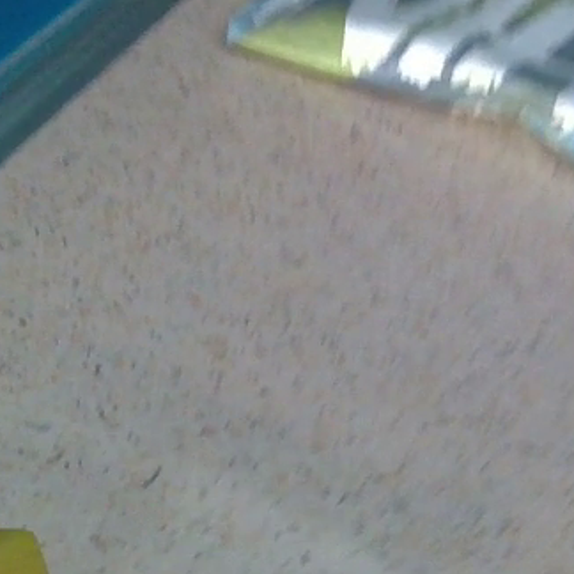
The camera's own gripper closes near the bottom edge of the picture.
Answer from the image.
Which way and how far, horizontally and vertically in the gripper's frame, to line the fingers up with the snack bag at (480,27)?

It's 4.7cm right and 4.6cm up.

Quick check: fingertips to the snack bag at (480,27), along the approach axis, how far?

Looks like 31.1cm.

